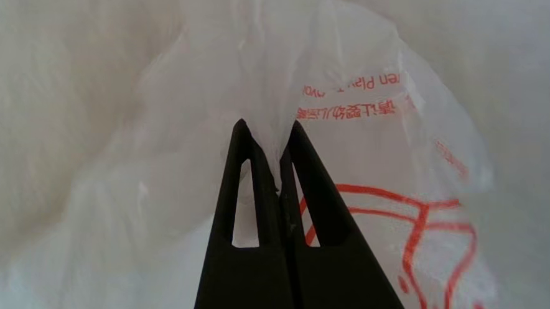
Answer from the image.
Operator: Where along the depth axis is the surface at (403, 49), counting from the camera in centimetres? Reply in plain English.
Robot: The distance between the lens and the surface at (403, 49) is 24.1 centimeters.
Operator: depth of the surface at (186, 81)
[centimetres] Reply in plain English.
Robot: The surface at (186, 81) has a depth from the camera of 25.2 centimeters.
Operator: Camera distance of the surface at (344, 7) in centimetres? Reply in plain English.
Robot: The photo places the surface at (344, 7) at a depth of 23.2 centimeters.
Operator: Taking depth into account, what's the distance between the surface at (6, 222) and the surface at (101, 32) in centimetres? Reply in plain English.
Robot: distance from the surface at (6, 222) to the surface at (101, 32) is roughly 18.3 centimeters
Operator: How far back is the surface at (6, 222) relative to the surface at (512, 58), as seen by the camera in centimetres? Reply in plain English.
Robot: Taking the surface at (512, 58) as the reference, the surface at (6, 222) is farther away by 5.3 centimeters.
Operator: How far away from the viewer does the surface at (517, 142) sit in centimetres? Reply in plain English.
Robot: From where the picture was taken, the surface at (517, 142) is about 27.8 centimeters away.
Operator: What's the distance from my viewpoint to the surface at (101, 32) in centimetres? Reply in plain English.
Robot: The photo places the surface at (101, 32) at a depth of 24.9 centimeters.
